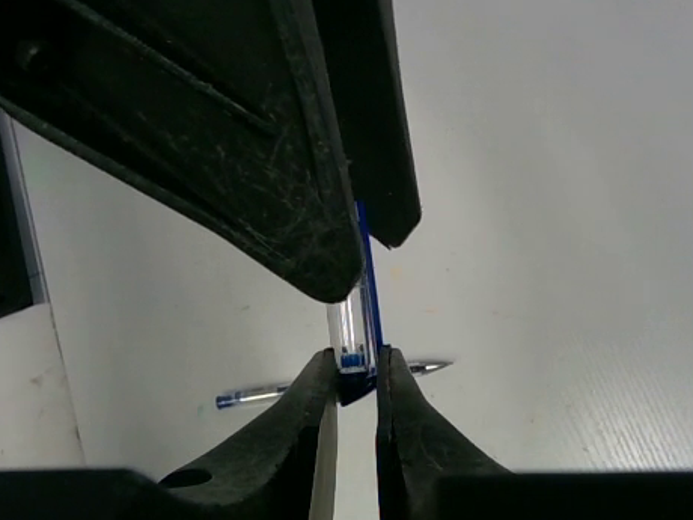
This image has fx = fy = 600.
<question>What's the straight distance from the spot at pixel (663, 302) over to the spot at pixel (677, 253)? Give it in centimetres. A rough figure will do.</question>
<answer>3cm</answer>
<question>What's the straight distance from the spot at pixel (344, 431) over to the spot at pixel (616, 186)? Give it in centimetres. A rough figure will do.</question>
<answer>31cm</answer>
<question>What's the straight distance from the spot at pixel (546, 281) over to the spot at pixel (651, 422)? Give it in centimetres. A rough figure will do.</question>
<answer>10cm</answer>
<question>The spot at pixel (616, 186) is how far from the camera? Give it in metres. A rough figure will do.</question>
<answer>0.35m</answer>
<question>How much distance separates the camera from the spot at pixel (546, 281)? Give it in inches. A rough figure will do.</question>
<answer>13in</answer>
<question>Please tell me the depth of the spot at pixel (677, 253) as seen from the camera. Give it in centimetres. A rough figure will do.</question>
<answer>33cm</answer>
